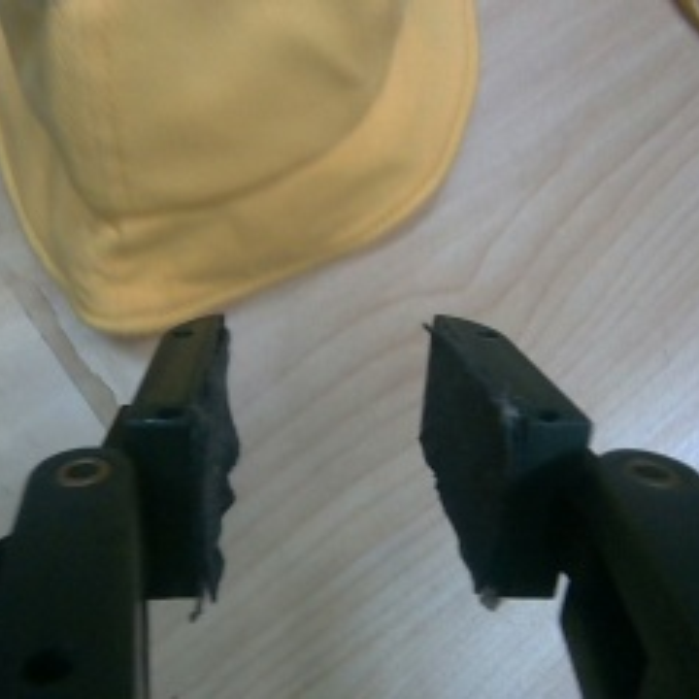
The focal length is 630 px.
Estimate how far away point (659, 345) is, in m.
0.203
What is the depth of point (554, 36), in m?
0.235
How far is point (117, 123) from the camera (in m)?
0.152
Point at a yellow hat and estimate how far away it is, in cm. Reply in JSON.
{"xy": [225, 135], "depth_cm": 16.4}
